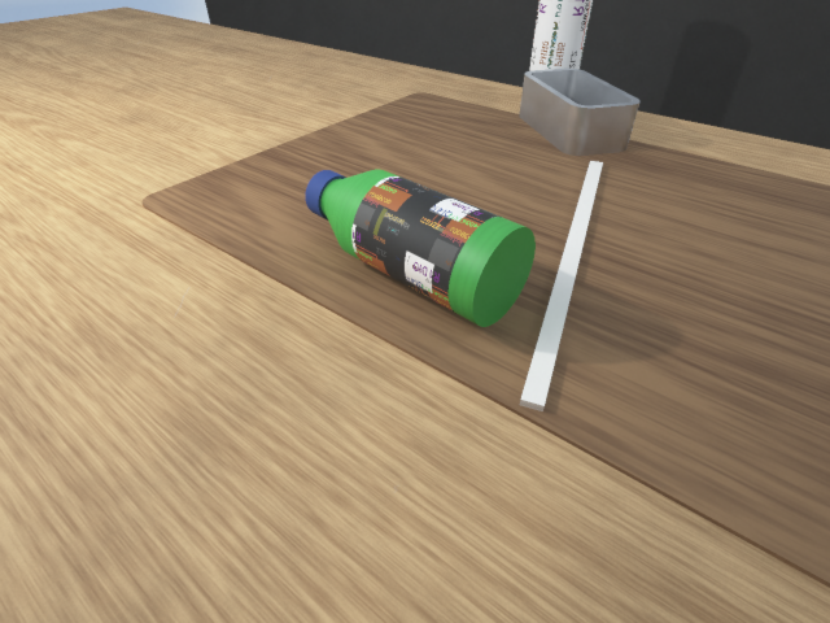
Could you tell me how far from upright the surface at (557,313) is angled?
90 degrees
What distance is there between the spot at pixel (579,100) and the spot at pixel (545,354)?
37.6 cm
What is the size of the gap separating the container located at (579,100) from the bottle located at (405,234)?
20.2 cm
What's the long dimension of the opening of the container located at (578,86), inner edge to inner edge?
11.0 cm
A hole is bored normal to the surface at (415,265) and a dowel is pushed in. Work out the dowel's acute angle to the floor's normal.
81 degrees
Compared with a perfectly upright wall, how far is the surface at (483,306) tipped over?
0 degrees
